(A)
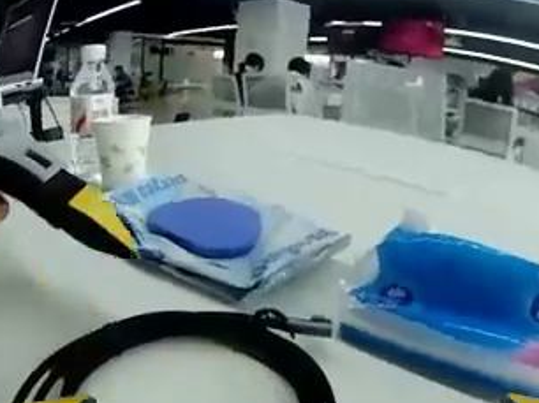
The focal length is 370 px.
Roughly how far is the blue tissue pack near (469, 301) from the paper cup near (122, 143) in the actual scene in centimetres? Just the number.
37.1
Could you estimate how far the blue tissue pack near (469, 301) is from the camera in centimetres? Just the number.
17.4
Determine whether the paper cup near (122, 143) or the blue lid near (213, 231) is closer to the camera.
blue lid
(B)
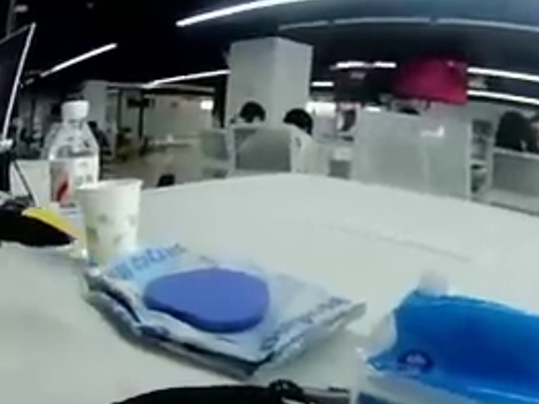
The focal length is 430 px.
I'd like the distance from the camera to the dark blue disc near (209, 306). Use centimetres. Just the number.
29.9
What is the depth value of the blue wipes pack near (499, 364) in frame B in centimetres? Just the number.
18.6
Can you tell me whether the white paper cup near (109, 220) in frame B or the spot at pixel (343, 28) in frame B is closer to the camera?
white paper cup near (109, 220) in frame B
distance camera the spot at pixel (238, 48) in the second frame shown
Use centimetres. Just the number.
516.1
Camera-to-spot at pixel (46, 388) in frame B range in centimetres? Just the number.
21.8
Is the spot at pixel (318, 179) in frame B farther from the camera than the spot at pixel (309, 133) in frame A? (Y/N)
Y
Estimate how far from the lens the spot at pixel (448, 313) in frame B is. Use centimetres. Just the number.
20.7
